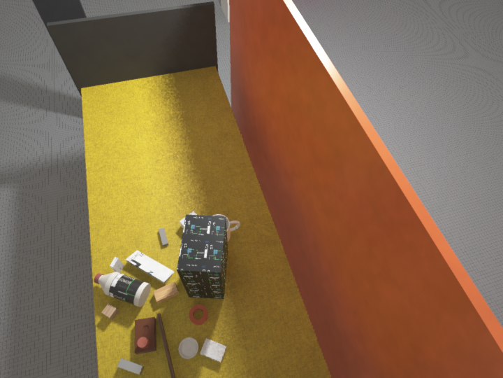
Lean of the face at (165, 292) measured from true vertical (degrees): 89
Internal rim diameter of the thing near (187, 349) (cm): 5.1
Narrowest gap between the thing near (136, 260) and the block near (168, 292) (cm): 1.1
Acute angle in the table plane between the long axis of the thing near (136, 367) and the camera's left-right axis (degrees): 17
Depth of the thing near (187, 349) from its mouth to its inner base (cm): 0.7
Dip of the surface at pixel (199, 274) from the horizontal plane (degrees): 89
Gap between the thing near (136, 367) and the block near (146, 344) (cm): 2.1
